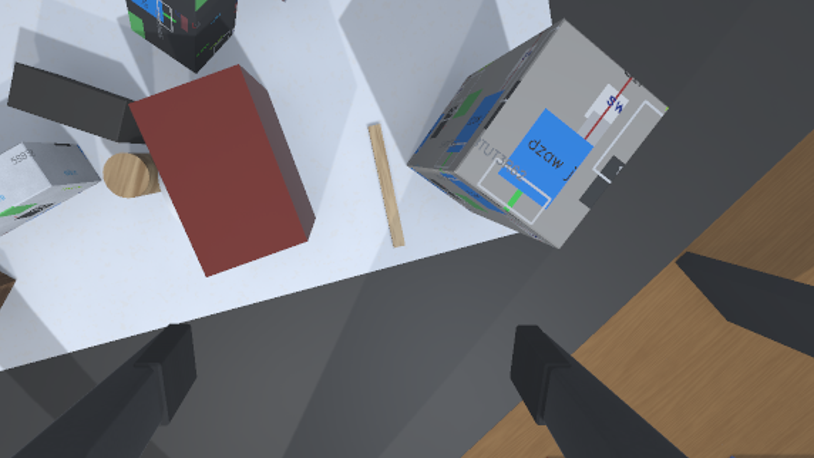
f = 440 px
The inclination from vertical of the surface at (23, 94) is 90°.
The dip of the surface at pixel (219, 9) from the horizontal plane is 90°.
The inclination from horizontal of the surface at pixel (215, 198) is 0°.
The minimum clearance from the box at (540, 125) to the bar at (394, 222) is 14 millimetres.
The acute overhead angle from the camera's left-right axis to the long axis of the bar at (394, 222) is 78°.
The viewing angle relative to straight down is 13°.
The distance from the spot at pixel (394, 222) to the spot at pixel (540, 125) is 174 millimetres.
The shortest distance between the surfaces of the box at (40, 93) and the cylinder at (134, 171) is 7 millimetres.
